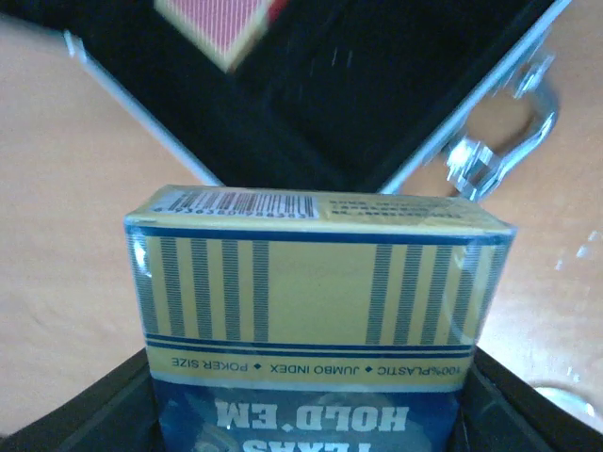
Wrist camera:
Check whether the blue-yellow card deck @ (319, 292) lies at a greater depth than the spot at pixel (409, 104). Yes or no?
No.
